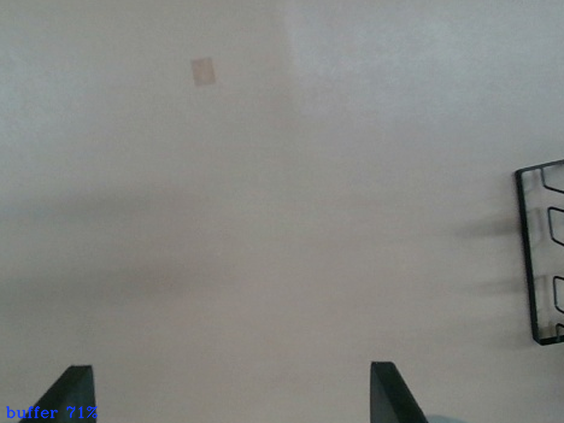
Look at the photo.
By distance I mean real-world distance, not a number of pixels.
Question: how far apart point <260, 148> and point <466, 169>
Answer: 24.5 centimeters.

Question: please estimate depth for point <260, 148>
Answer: 54.0 centimeters.

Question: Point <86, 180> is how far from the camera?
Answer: 53.5 centimeters.

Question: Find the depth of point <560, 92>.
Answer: 54.7 centimeters.

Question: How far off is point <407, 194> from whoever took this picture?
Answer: 56.1 centimeters.

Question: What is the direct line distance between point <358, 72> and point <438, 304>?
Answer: 29.9 centimeters.

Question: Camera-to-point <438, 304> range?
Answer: 59.0 centimeters.

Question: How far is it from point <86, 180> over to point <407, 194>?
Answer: 37.9 centimeters.

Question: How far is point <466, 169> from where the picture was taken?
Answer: 55.9 centimeters.

